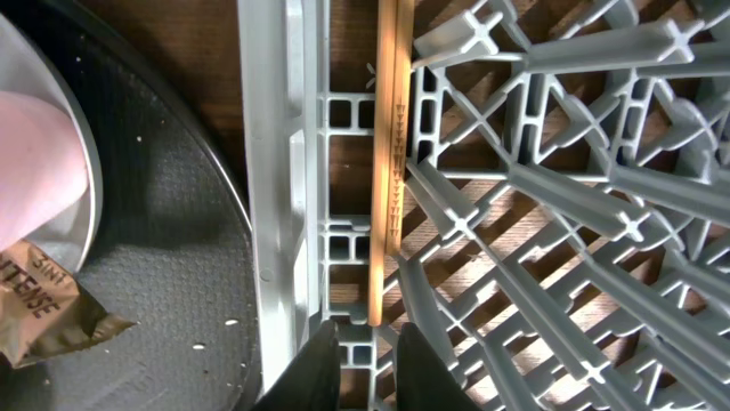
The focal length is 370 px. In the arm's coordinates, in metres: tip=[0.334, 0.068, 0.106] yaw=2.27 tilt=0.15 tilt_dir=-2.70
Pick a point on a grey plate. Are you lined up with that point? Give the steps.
Grey plate: pixel (31, 78)
Going straight down, the gripper lands at: (355, 220)
Error right in the picture: about -0.153 m
Error up in the picture: about 0.068 m
Picture right, in the arm's axes = (cos(yaw), sin(yaw)) = (cos(2.27), sin(2.27)) = (-0.644, 0.765)
Picture up, in the arm's axes = (-sin(yaw), cos(yaw)) = (-0.765, -0.644)
Move = error right * picture right + error up * picture up = -0.153 * (-0.644, 0.765) + 0.068 * (-0.765, -0.644) = (0.047, -0.161) m
Target = tip + move = (0.334, 0.068) + (0.047, -0.161) = (0.381, -0.093) m
Distance to move = sqrt(0.047^2 + (-0.161)^2) = 0.168 m
Lined up (within 0.02 m)? 0.168 >= 0.02, so no
